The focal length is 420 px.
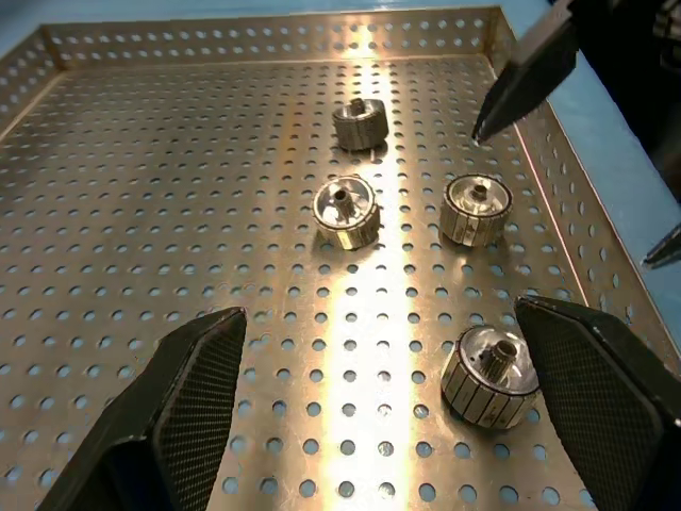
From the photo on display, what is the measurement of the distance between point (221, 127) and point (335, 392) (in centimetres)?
20.2

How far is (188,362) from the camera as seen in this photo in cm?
7.4

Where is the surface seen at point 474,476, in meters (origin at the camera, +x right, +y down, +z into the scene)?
(0.049, 0.079, 0.153)

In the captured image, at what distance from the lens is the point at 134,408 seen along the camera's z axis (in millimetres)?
64

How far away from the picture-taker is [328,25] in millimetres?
332

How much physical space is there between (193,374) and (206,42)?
34.8 cm

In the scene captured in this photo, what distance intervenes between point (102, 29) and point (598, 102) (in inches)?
15.45

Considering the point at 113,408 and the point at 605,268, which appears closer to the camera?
the point at 113,408

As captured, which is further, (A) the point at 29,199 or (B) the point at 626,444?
(A) the point at 29,199

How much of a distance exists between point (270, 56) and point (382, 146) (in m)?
0.144

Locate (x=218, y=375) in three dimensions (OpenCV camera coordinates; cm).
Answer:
(-2.5, 2.3, 8.5)

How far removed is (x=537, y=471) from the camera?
0.153 meters

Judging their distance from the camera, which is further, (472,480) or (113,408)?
(472,480)

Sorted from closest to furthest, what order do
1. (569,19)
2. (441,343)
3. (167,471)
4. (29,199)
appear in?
(167,471)
(569,19)
(441,343)
(29,199)

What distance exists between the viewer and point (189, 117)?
11.64 inches

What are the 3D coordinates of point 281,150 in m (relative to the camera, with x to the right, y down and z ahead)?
(-0.039, -0.071, 0.268)

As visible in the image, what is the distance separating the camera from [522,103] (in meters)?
0.167

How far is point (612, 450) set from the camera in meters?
0.069

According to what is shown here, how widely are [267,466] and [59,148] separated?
0.257m

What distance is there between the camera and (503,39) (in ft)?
1.018

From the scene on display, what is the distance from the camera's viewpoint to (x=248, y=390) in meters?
0.175

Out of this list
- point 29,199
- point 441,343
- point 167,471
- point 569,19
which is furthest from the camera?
point 29,199

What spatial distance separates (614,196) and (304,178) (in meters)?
0.174
